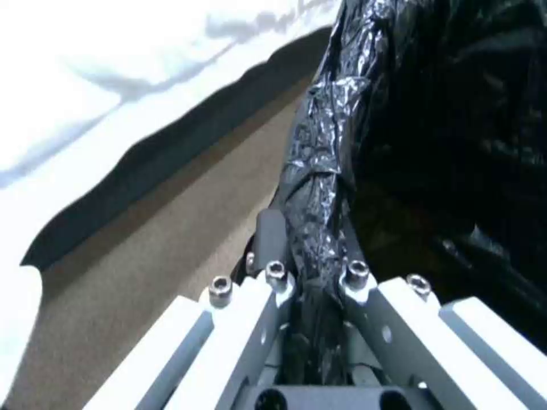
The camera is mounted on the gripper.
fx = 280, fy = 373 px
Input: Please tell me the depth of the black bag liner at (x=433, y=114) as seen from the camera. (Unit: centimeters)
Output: Somewhere near 18.7 centimeters.
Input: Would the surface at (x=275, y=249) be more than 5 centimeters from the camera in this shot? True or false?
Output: True.
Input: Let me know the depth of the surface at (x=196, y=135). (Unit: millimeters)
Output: 423 millimeters.
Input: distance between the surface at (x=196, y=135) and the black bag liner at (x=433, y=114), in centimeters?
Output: ~32.7 centimeters
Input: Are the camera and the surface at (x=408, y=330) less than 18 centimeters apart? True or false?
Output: True.
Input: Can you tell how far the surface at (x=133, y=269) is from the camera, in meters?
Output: It's about 0.548 meters away.
